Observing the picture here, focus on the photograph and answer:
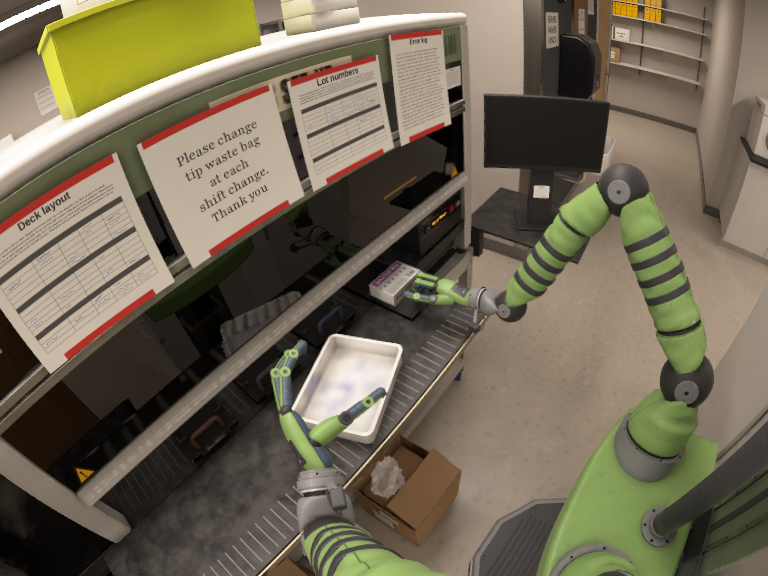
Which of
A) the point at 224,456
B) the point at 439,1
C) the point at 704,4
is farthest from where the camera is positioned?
the point at 704,4

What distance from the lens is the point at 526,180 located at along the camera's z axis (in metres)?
2.336

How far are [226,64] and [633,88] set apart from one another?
7051mm

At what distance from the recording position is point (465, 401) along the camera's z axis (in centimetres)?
193.9

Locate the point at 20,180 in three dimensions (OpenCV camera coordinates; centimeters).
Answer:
(-46.1, -13.6, 33.4)

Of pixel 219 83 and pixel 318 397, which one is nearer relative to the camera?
pixel 219 83

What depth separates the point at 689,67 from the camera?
421.3 cm

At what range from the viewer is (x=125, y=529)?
61.4cm

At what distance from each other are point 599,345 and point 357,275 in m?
1.668

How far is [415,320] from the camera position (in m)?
1.034

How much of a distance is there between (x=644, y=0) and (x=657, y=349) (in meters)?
5.809

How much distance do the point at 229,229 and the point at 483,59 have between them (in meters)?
2.060

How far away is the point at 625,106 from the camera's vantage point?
5385 mm

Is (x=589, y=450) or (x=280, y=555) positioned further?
(x=589, y=450)

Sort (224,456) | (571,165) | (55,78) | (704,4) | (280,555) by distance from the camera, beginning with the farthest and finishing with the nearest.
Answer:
(704,4), (571,165), (224,456), (280,555), (55,78)

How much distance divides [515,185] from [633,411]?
1.973m

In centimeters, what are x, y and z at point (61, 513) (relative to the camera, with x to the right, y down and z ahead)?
(-61.2, 42.8, 48.0)

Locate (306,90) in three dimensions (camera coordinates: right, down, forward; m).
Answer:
(-0.140, -0.356, 0.639)

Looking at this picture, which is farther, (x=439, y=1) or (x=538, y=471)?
(x=439, y=1)

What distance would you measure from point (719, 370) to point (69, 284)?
236.2cm

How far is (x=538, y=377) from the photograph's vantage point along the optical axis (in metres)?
1.982

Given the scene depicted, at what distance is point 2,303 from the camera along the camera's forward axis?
1.129ft

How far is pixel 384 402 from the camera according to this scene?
817 mm
